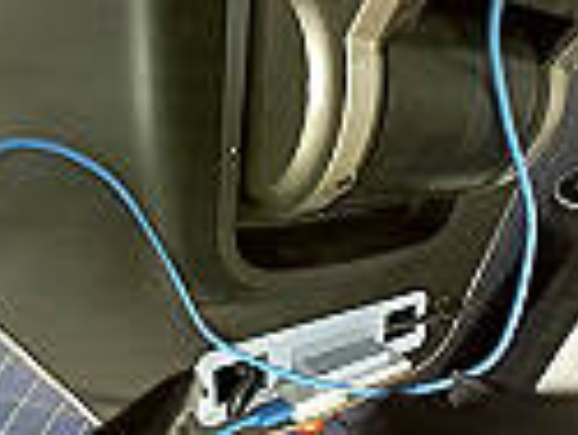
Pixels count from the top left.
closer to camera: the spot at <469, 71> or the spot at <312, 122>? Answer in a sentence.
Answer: Of the spot at <469, 71> and the spot at <312, 122>, nearest the camera position is the spot at <312, 122>.
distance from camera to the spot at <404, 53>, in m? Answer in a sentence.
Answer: The spot at <404, 53> appears at a camera distance of 0.181 m.
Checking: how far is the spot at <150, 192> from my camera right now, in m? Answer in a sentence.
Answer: Along the camera's viewing axis, the spot at <150, 192> is 0.219 m out.
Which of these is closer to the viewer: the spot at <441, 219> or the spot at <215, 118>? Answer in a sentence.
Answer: Of the spot at <441, 219> and the spot at <215, 118>, the one in front from the camera's view is the spot at <215, 118>.
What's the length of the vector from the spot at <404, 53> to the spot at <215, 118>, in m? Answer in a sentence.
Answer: The Euclidean distance from the spot at <404, 53> to the spot at <215, 118> measures 0.092 m.
